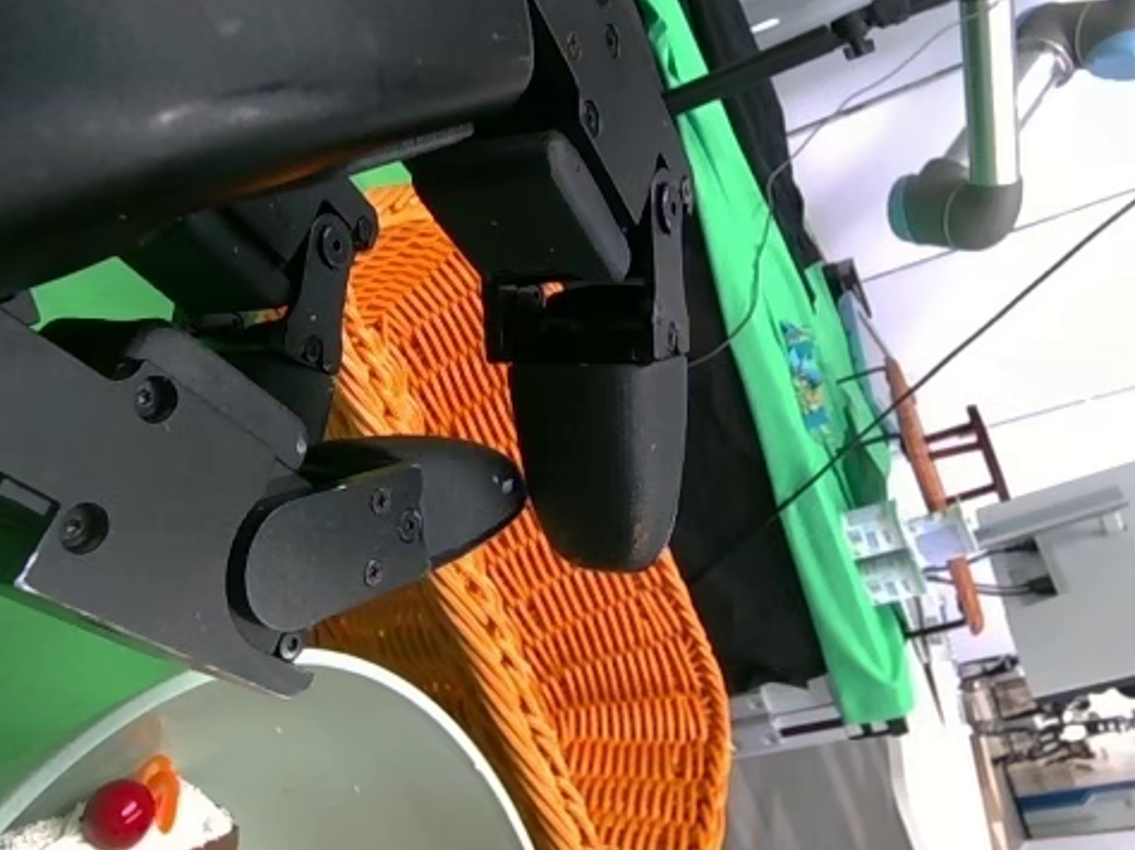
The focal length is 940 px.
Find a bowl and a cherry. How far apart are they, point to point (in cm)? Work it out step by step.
Bowl: pixel (357, 793), depth ≈ 25.9 cm
Cherry: pixel (118, 812), depth ≈ 22.9 cm
Offset across the image ≈ 5.4 cm
Depth offset = 25.9 - 22.9 = 3.0 cm
Total distance = sqrt(offset across the image^2 + depth offset^2) = sqrt(5.4^2 + 3.0^2) = 6.2 cm
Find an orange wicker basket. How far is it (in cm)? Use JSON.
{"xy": [580, 678], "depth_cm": 46.5}
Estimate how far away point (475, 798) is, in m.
0.250
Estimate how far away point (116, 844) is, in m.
0.230
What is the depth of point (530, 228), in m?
0.132
